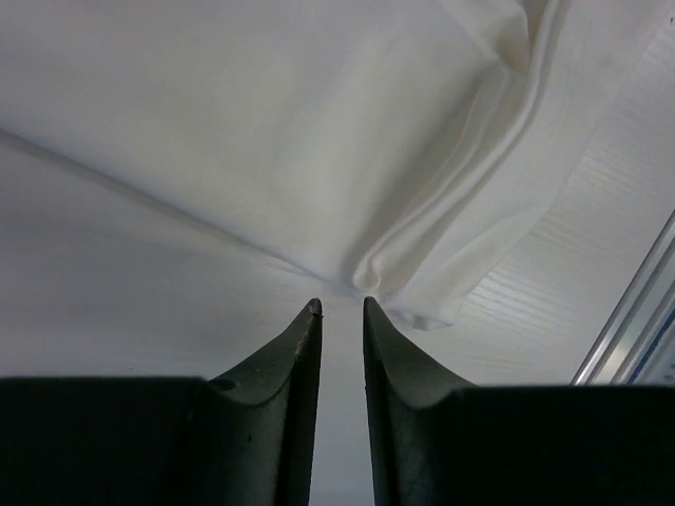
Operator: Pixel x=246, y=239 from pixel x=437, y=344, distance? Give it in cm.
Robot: roughly 13 cm
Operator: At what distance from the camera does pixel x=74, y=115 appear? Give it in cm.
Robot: Its depth is about 13 cm.
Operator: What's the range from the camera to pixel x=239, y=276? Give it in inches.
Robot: The depth is 7 in.
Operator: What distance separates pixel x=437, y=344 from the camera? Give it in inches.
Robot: Around 9 in.
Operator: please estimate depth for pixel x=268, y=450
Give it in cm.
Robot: I'd say 6 cm.
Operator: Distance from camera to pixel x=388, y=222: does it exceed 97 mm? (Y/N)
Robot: Y
